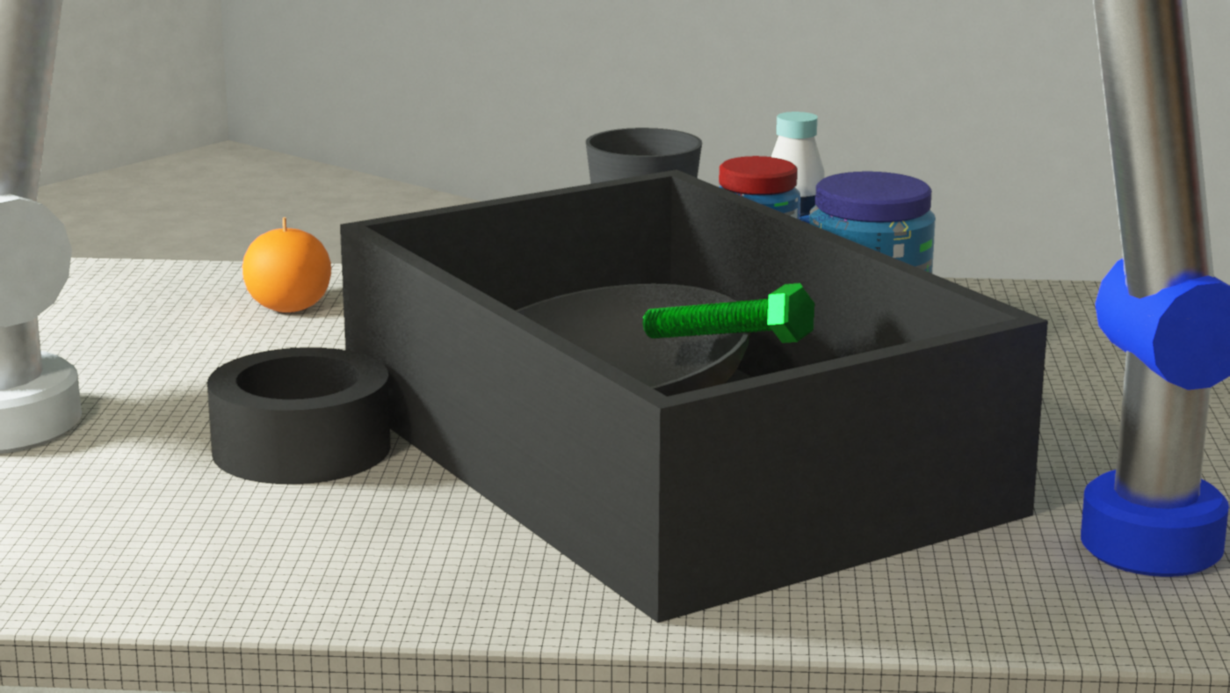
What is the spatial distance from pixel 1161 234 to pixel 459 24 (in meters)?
3.752

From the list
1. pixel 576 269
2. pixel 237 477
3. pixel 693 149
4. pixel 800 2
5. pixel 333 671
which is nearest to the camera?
pixel 333 671

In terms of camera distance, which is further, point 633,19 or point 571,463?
point 633,19

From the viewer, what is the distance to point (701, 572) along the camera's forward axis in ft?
3.652

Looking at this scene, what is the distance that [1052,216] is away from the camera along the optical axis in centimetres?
390.6

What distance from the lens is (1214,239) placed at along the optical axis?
3712 mm

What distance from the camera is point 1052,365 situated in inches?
58.03

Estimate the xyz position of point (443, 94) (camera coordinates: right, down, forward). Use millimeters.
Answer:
(-391, -573, 4837)

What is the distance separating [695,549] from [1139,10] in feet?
1.160

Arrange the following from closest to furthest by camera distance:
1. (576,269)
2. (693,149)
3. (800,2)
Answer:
1. (576,269)
2. (693,149)
3. (800,2)

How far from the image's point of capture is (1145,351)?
1.124 metres

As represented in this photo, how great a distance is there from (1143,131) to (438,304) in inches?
16.70

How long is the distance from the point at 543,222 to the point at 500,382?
0.815 ft

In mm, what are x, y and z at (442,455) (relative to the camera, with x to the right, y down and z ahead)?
(-105, 67, 1299)

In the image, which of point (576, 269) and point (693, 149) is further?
point (693, 149)

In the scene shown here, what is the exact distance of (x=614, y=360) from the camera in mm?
1409

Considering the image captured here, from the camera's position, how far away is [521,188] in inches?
187.24

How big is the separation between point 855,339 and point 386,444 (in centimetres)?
30.0

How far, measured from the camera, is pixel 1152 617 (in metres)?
1.115

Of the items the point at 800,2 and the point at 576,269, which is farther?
the point at 800,2

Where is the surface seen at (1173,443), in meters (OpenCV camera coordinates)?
(0.301, 0.052, 1.148)

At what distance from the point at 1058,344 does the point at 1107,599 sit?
1.335 ft

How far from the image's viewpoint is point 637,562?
111.4cm
